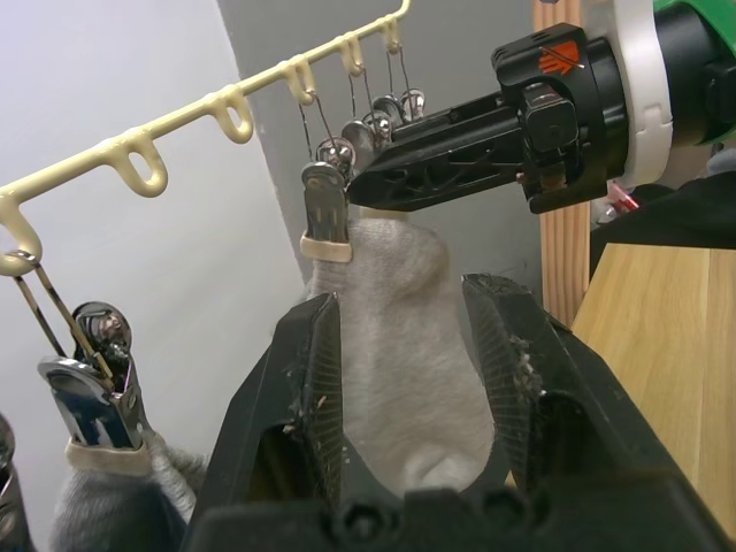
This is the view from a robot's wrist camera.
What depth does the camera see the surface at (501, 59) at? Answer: 6.2 inches
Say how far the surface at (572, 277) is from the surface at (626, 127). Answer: 15.7 inches
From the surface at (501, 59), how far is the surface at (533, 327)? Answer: 4.6 inches
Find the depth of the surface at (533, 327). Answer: 3.0 inches
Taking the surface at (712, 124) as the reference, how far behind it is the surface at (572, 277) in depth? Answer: 14.6 inches
